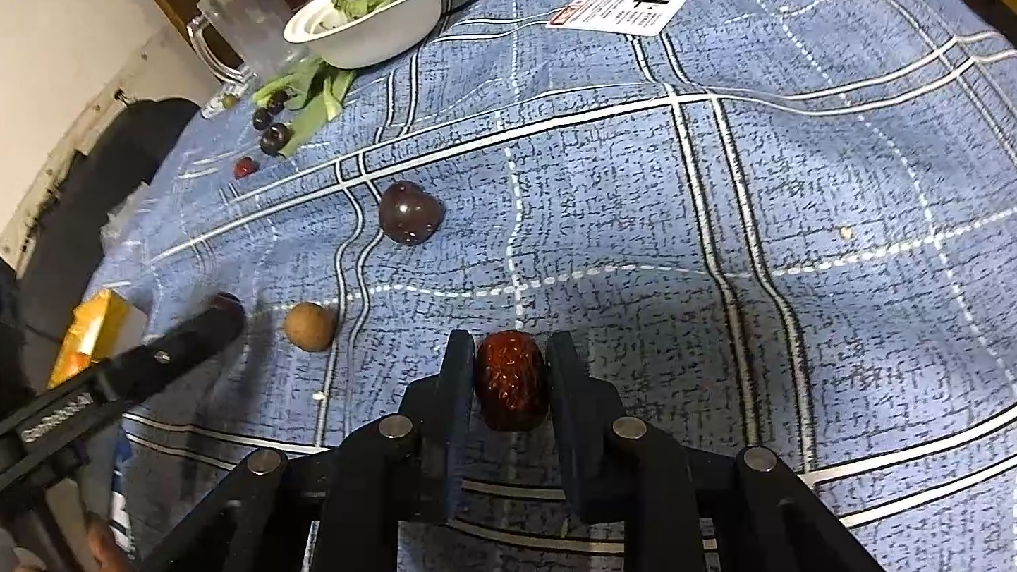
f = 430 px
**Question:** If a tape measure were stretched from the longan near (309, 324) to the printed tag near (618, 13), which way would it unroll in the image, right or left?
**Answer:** right

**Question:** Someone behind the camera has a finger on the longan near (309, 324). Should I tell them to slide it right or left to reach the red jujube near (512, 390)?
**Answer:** right

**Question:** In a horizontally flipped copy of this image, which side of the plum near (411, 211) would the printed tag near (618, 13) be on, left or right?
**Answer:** left

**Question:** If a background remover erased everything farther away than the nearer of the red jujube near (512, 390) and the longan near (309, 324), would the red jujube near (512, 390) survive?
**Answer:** yes

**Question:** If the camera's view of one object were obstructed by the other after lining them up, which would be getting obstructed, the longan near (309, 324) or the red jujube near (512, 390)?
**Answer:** the longan

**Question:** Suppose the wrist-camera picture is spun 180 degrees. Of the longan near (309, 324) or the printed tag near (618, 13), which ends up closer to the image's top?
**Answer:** the longan

